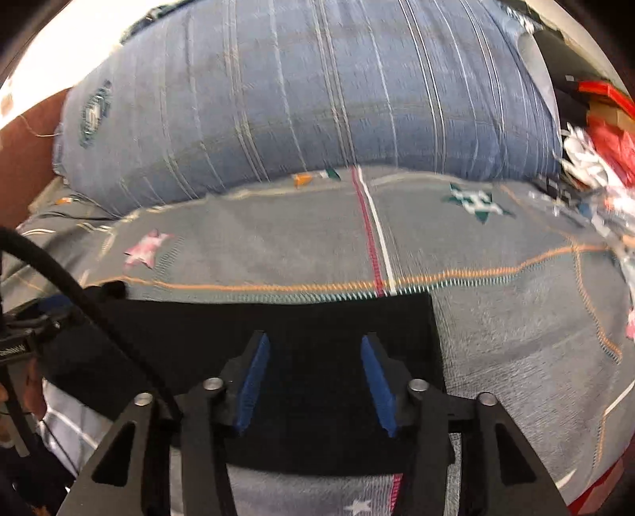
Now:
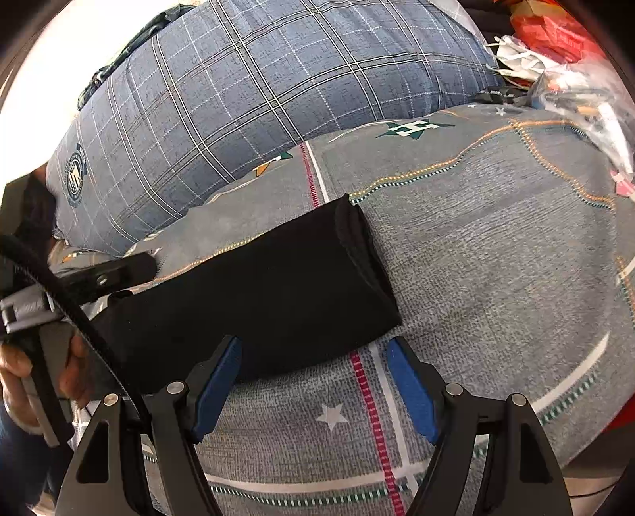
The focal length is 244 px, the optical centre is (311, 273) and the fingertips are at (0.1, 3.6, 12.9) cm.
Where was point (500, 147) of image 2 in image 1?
[557, 272]
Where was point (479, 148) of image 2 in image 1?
[541, 267]
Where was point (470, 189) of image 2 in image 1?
[525, 314]
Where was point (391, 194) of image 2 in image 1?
[458, 295]
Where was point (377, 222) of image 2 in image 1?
[443, 330]
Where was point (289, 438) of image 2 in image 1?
out of view
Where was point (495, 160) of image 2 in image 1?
[550, 285]
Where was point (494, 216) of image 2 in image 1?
[538, 356]
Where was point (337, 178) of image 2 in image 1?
[401, 244]
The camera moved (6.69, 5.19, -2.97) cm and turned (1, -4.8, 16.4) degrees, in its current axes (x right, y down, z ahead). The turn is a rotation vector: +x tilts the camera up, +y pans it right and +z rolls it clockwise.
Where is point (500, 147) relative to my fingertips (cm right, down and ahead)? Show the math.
Same point in image 1: (557, 272)
Lens distortion: too large to triangulate
Estimated depth: about 16.6 cm
Right of the camera: about 19.0 cm
Down from the camera: about -12.7 cm
From the fingertips = (right, down, depth) - fingertips = (19.0, -12.7, 16.6) - (0.1, 3.6, 12.9) = (18.9, -16.3, 3.7) cm
Between the fingers? no
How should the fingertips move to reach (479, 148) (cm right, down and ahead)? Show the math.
Same point in image 1: (541, 267)
Lens distortion: too large to triangulate
Estimated depth: about 17.9 cm
Right of the camera: about 16.9 cm
Down from the camera: about -12.6 cm
From the fingertips = (right, down, depth) - fingertips = (16.9, -12.6, 17.9) - (0.1, 3.6, 12.9) = (16.8, -16.2, 5.0) cm
Between the fingers? no
